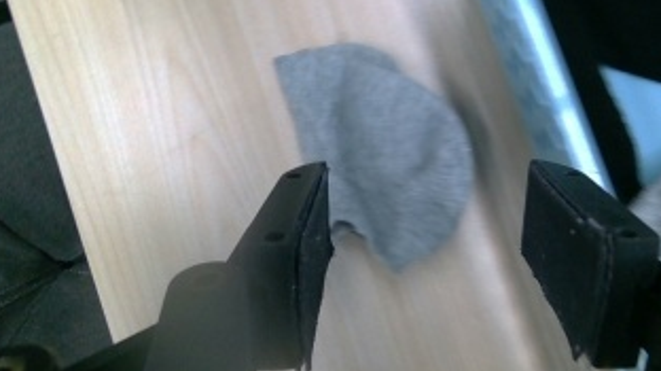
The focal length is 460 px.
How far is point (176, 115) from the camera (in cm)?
21.6
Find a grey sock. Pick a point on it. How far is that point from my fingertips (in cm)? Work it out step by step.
Where the fingertips would meet: at (423, 196), depth ~ 11.2 cm
Grey sock: at (380, 128), depth ~ 18.6 cm
Ahead = object depth - fingertip depth = 18.6 - 11.2 = 7.4 cm
Right of the fingertips ~ -1.2 cm
Down from the fingertips ~ -2.3 cm
Total distance = sqrt(ahead**2 + right**2 + down**2) = sqrt(7.4**2 + (-1.2)**2 + (-2.3)**2) = 7.8 cm
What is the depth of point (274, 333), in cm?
7.3
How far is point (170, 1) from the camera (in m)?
0.22
